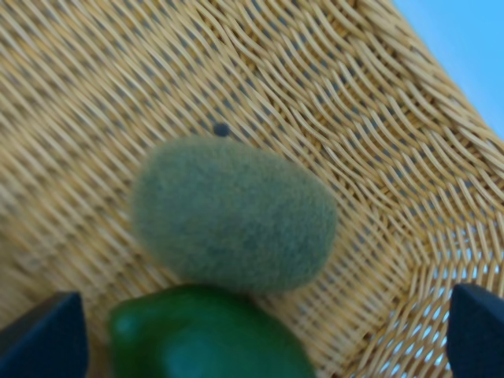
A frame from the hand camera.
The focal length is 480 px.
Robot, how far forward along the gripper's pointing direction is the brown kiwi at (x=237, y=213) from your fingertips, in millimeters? 42 mm.
